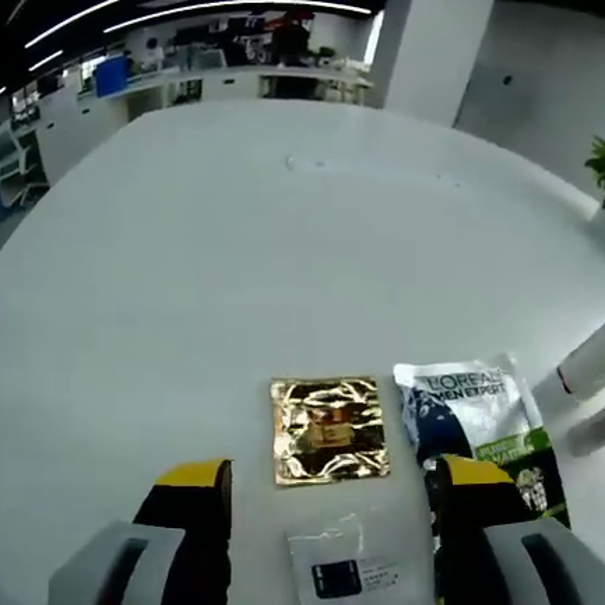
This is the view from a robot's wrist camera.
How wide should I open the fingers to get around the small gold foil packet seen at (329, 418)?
6.2 centimeters
